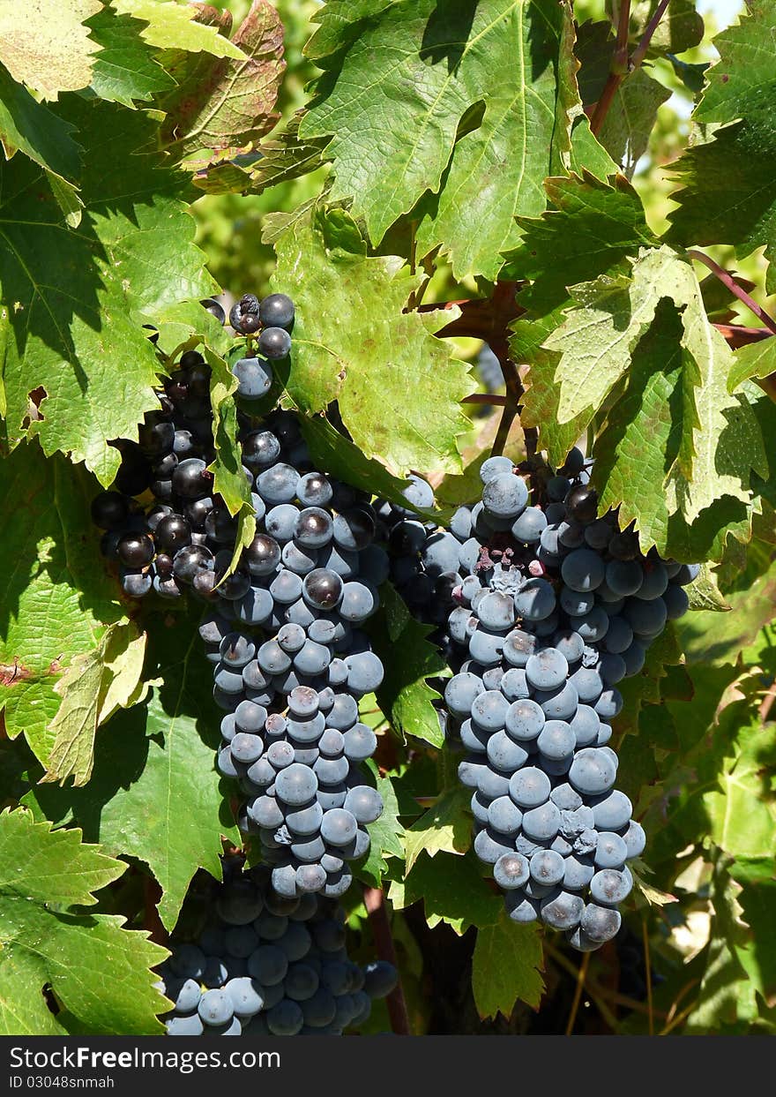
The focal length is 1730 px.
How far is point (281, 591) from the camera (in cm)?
55.9
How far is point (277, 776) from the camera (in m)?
0.569
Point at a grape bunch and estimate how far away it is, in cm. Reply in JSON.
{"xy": [267, 619], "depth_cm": 56.4}
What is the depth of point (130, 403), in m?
0.570
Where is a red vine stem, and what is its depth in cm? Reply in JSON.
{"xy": [387, 955], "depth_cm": 71.6}
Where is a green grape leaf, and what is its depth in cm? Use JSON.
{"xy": [158, 773], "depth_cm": 61.5}
